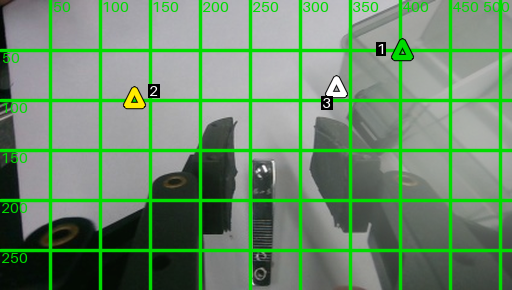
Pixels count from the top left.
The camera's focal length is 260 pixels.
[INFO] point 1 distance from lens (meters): 0.158
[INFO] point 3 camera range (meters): 0.157
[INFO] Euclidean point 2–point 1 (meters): 0.170
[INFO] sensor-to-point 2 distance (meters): 0.168
